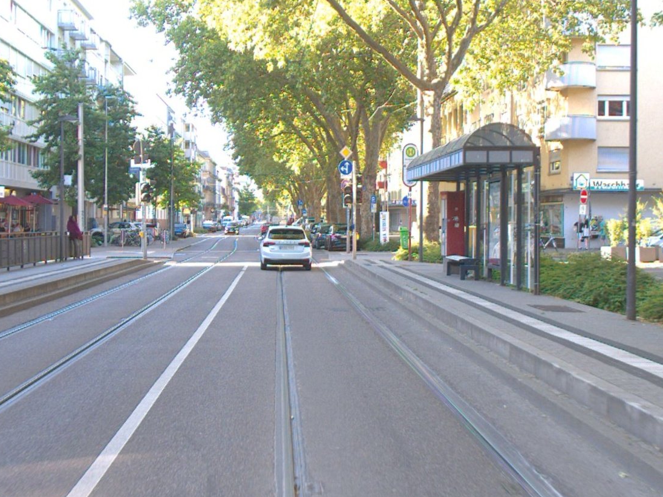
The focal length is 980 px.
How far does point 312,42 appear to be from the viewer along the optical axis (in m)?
46.9

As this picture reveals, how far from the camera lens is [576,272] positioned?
59.3 feet

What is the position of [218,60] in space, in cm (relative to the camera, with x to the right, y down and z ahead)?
(-588, -928, 5012)

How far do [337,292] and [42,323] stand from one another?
26.4 ft

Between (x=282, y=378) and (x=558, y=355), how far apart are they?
272 centimetres

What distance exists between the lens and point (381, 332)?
46.0ft

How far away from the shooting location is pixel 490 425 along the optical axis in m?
7.57

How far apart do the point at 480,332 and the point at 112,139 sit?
57429 mm

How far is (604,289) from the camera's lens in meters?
16.6

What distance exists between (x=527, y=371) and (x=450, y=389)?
0.74 m

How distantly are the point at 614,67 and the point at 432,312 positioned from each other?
43470mm

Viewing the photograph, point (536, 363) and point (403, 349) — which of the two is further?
point (403, 349)

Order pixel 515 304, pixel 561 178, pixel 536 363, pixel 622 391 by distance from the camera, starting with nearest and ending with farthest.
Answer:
1. pixel 622 391
2. pixel 536 363
3. pixel 515 304
4. pixel 561 178

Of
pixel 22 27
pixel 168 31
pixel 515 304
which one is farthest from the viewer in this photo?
pixel 22 27

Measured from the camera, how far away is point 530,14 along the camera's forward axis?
128 feet

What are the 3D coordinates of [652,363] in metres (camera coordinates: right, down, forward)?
(2.75, 0.94, 8.49)

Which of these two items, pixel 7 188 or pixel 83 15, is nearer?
pixel 7 188

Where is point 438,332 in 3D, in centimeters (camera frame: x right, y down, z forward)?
(147, 111, 1360)

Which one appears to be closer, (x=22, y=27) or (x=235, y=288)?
(x=235, y=288)

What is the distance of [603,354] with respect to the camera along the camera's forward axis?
8.93 m

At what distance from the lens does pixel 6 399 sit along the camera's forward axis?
8.65 metres

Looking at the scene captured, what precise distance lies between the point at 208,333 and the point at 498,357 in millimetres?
4695

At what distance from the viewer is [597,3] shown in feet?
118
